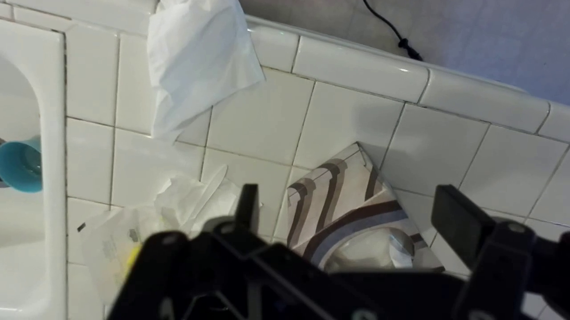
1. How far from the spot at <185, 27> is the sink at <52, 134>? No need to be exact.
Estimated: 23 centimetres.
2. How far away does the spot at <28, 22> sit from the point where this was shot? No need to be exact.
The camera is 35 centimetres from the spot at <28, 22>.
3. I'd like the distance from the camera to the spot at <397, 50>. No need to be exact.
126 centimetres from the camera.
4. In this picture, how far from the camera is the sink at <52, 134>? No need to be exact.
About 40 centimetres from the camera.
5. Calculate the distance from the spot at <59, 114> to the spot at <352, 198>. No need to be exact.
They're about 36 centimetres apart.
6. Is the spot at <185, 27> less than 40 centimetres from the camera? True or false?
True.
7. Is the spot at <352, 198> more than 10 centimetres from where the picture was taken? True or false?
True.
